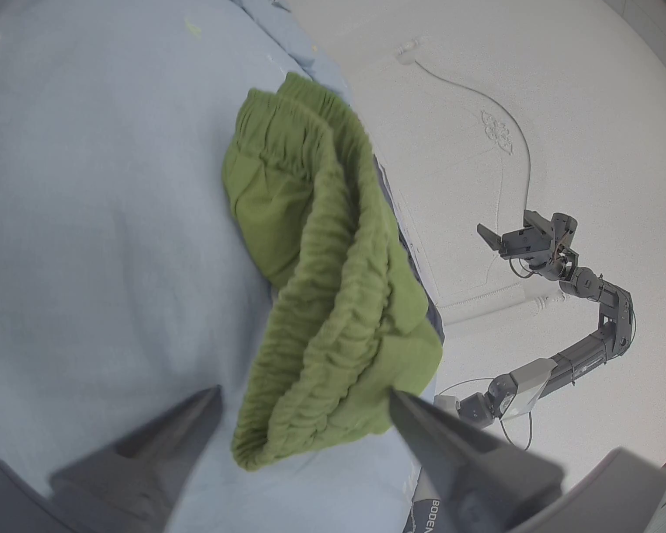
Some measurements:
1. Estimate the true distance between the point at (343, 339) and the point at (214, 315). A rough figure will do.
~6 centimeters
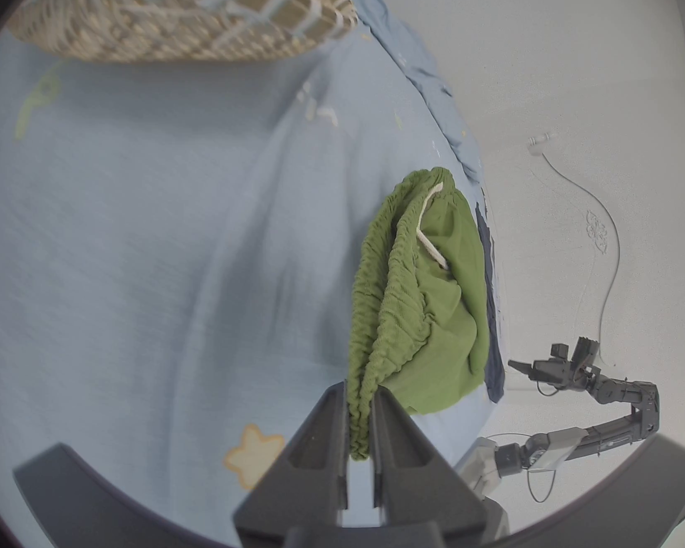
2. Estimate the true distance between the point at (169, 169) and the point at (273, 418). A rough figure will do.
~14 centimeters
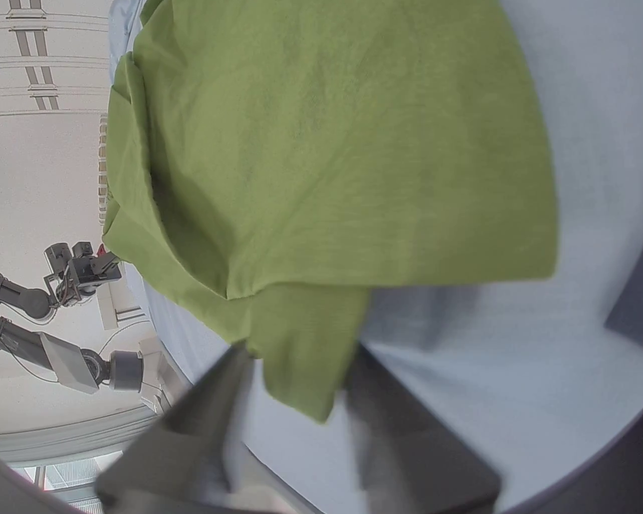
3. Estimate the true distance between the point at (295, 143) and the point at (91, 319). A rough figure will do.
~357 centimeters
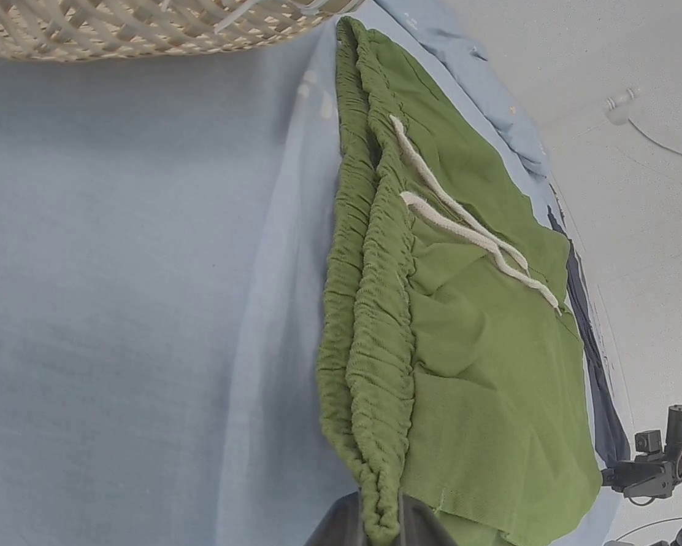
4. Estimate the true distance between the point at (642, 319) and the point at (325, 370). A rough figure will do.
~112 centimeters
